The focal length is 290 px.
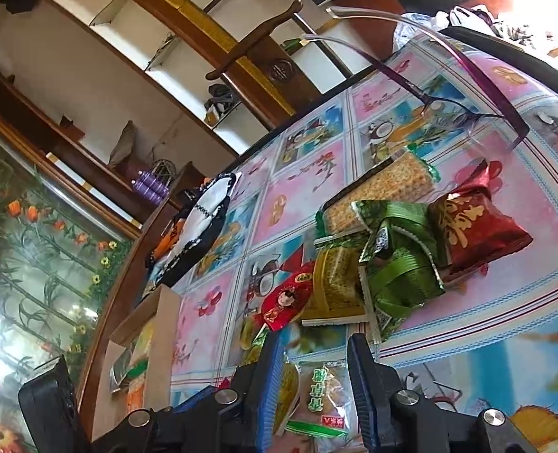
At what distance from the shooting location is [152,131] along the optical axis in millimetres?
1695

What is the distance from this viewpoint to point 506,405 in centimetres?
7.8

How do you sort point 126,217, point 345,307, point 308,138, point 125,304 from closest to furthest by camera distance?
point 345,307 < point 308,138 < point 125,304 < point 126,217

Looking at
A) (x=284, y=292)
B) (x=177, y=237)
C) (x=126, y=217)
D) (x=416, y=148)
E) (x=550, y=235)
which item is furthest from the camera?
(x=126, y=217)

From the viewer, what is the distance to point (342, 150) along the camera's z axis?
13.25 inches

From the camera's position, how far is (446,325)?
127 mm

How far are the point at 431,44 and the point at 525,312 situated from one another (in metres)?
0.401

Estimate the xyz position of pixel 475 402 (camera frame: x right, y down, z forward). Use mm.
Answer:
(87, 77, 90)

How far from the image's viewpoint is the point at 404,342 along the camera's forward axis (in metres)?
0.140

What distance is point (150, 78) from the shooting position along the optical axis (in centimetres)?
125.9

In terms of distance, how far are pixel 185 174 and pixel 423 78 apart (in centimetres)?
163.9

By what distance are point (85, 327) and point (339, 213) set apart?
1324mm

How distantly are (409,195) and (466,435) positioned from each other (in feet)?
0.558

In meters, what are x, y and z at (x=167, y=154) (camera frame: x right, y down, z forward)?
(-0.743, -0.487, 1.801)

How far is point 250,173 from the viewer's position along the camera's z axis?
20.98 inches

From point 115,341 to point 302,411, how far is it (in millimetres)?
466

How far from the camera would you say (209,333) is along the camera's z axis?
0.292m

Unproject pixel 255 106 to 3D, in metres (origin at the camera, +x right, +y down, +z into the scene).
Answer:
(-0.101, -0.467, 1.070)

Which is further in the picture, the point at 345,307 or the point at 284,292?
the point at 284,292

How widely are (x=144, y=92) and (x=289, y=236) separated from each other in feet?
5.599

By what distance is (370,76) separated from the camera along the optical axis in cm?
44.7

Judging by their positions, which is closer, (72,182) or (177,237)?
(177,237)

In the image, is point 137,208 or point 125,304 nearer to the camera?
point 125,304
